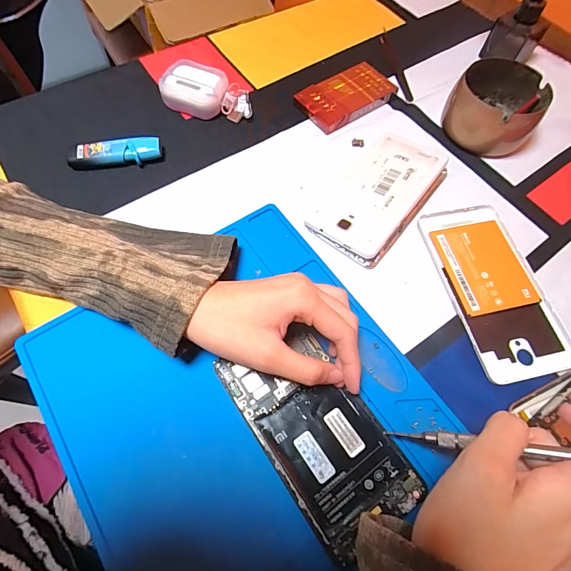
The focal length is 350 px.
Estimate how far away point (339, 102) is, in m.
0.374
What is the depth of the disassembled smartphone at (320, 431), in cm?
23.6
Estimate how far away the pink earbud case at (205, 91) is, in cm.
36.8
